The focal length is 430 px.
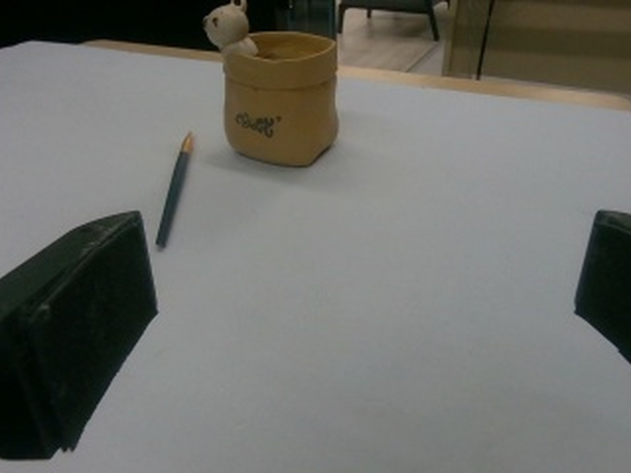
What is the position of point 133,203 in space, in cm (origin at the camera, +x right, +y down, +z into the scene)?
(-12.0, -2.2, 28.8)

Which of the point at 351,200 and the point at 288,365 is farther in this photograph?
the point at 351,200

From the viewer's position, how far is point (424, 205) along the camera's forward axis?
0.266 m

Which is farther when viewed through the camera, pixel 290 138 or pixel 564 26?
pixel 564 26

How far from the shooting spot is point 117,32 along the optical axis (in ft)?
4.492

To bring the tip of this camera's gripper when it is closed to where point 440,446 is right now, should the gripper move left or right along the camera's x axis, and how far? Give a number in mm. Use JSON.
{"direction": "right", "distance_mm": 30}

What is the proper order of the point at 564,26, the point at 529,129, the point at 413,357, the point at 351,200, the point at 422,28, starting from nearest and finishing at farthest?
1. the point at 413,357
2. the point at 351,200
3. the point at 529,129
4. the point at 564,26
5. the point at 422,28

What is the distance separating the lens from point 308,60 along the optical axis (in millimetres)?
270

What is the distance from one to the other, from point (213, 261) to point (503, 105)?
30.4 centimetres

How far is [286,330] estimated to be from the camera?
7.71 inches

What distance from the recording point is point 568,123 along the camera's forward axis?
347 millimetres

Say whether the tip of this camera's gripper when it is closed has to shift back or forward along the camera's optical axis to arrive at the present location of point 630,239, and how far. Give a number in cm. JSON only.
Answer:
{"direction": "back", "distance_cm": 3.7}

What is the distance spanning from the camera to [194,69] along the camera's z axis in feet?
1.686

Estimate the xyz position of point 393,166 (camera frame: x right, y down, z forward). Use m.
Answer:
(0.057, -0.051, 0.309)

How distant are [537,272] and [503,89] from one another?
0.332 metres

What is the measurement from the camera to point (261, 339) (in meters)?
0.192

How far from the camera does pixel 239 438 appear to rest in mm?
157

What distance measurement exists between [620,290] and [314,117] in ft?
0.804

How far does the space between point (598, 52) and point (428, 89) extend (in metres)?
1.240

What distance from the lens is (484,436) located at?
0.149 m

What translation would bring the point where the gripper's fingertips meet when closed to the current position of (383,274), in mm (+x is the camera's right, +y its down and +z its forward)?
(21, 13, 107)

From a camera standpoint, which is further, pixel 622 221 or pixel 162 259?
pixel 162 259

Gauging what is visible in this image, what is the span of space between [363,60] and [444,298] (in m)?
2.838

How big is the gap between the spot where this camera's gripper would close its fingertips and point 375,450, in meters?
0.078

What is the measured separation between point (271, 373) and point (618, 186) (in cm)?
24.9

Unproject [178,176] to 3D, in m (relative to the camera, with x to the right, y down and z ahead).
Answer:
(-0.095, -0.042, 0.302)

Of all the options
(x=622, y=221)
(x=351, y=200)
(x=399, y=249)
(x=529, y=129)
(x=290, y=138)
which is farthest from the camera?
(x=529, y=129)
